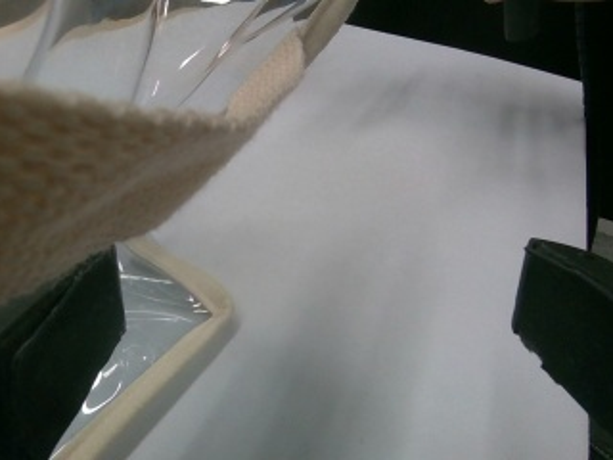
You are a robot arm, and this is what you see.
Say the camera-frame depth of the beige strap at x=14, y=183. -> 0.034 meters or so.
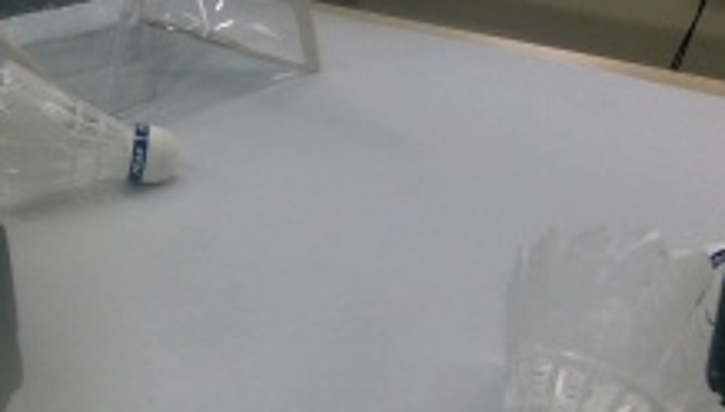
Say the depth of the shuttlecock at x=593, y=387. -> 0.159 meters or so.
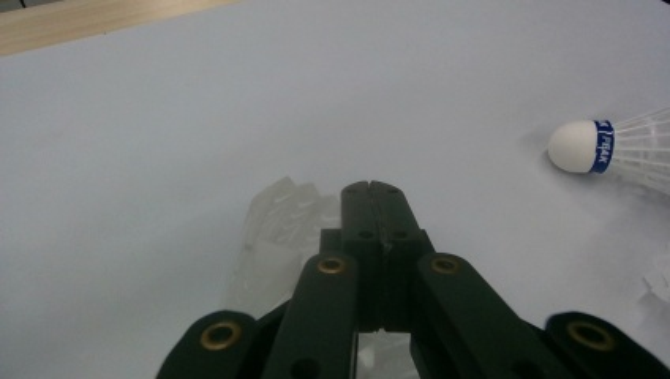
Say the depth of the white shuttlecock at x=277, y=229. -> 0.148 meters or so.
